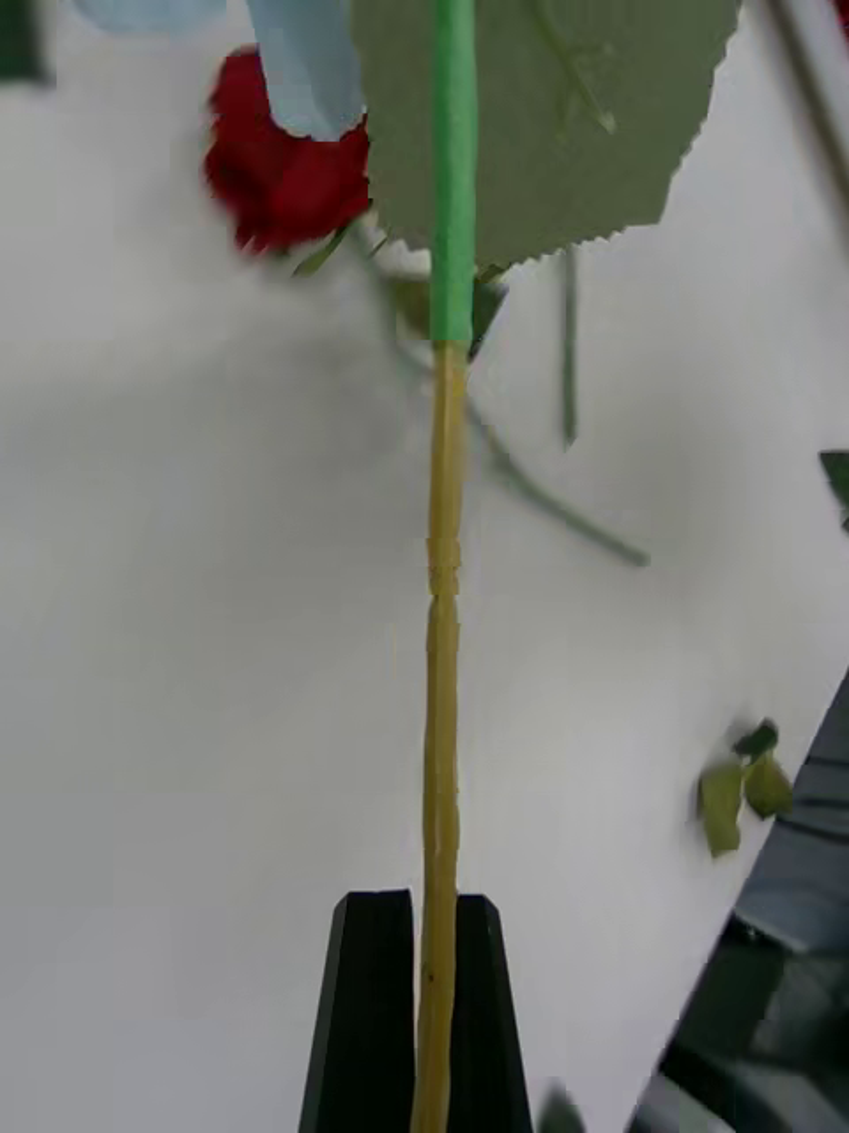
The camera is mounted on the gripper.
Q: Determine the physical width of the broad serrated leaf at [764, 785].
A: Just about 2.9 cm.
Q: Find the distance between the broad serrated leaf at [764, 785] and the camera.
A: Roughly 45.2 cm.
